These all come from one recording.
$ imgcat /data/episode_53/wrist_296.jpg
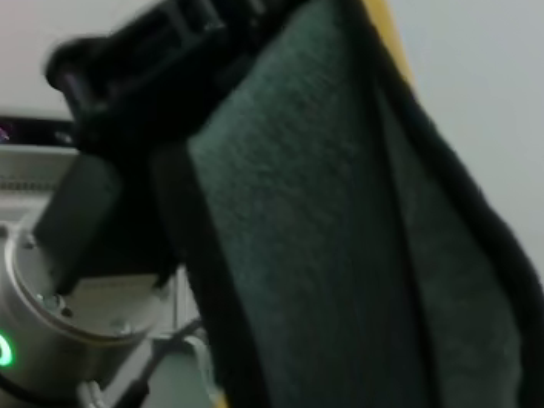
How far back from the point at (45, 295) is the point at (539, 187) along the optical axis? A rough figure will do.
Estimated 51 cm.
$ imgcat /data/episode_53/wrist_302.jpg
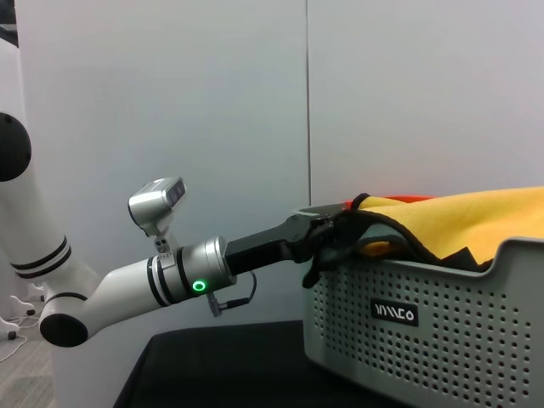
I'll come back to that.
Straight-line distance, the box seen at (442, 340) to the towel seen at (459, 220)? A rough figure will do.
Just about 14 cm.
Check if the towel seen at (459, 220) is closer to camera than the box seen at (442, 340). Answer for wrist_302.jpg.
No.
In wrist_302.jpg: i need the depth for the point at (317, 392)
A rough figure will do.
Looks like 61 cm.
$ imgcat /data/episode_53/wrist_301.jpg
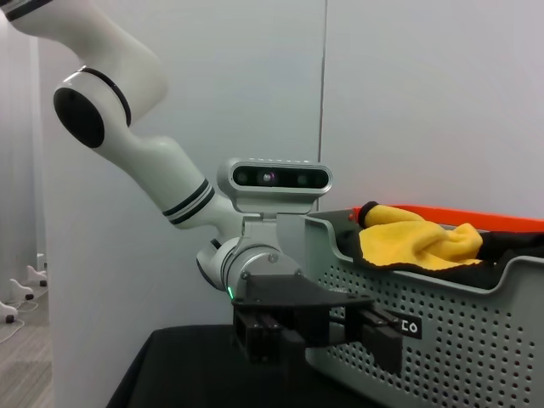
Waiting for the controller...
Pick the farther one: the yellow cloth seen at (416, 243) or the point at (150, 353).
It's the point at (150, 353).
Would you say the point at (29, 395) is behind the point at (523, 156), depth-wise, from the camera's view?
Yes.
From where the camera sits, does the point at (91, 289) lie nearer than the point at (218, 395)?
No.
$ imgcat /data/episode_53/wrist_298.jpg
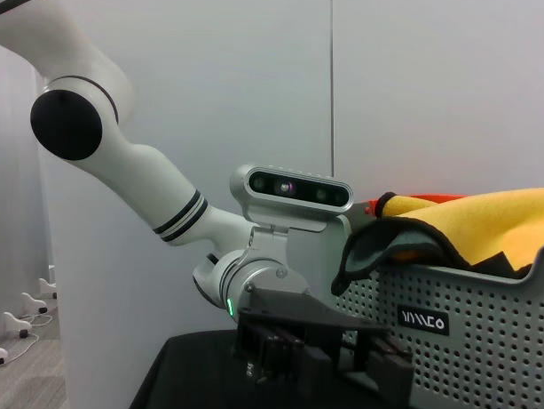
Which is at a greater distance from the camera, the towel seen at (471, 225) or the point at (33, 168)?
The point at (33, 168) lies farther out.
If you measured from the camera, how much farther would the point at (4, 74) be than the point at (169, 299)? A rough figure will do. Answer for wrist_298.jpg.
It's 180 cm deeper.
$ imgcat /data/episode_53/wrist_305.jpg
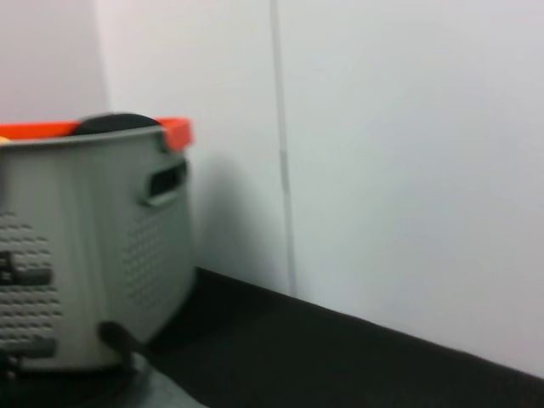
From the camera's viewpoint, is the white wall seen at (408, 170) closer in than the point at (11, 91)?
Yes.
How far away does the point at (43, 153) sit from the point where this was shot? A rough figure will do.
Roughly 37 cm from the viewpoint.
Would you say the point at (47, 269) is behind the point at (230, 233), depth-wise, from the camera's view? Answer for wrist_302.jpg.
No.
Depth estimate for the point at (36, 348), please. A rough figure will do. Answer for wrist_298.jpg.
The point at (36, 348) sits about 221 cm away.
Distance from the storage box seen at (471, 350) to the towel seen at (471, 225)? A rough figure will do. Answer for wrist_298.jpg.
That's roughly 14 cm.
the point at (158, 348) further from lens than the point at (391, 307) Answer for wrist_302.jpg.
Yes.
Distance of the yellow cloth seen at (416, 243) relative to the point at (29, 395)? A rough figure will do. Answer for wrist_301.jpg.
Around 160 cm.
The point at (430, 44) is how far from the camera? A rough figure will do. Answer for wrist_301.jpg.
It's roughly 76 cm from the lens.
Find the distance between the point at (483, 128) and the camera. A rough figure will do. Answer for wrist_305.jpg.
The point at (483, 128) sits about 39 cm away.
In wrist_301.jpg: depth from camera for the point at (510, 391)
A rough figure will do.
Around 46 cm.
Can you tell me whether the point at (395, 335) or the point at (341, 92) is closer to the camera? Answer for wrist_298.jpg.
the point at (395, 335)
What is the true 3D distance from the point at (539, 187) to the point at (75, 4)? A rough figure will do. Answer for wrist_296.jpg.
Roughly 44 cm in a straight line.
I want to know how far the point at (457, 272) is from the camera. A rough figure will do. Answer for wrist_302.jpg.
Somewhere near 47 cm.
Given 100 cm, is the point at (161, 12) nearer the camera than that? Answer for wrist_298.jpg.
Yes.
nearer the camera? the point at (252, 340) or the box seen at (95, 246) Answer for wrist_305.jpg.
The box seen at (95, 246).
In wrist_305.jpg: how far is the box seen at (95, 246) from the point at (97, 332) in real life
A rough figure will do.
Estimated: 7 cm.
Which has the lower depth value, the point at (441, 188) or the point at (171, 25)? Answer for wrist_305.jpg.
The nearer one is the point at (441, 188).
